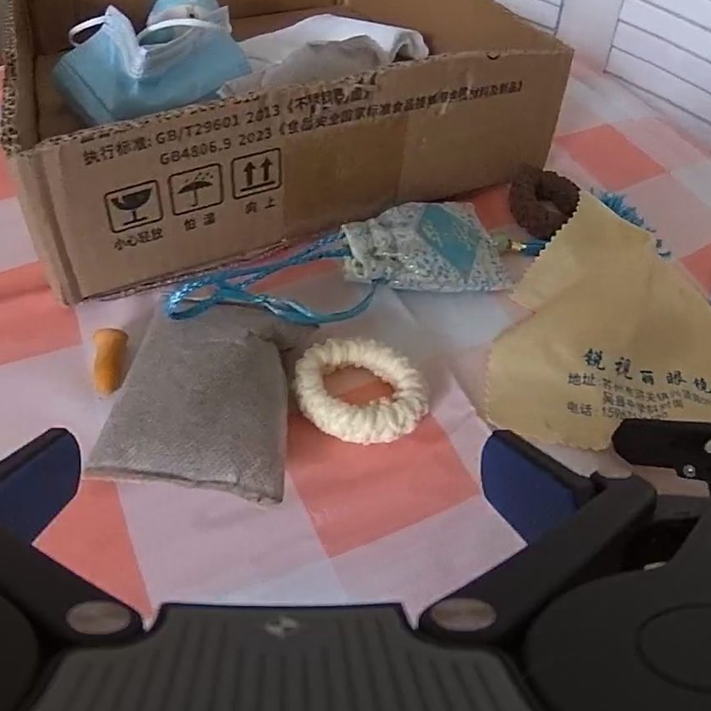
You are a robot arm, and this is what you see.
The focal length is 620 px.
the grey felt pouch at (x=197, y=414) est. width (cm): 5.6
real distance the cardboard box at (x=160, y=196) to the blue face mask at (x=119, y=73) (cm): 9.4
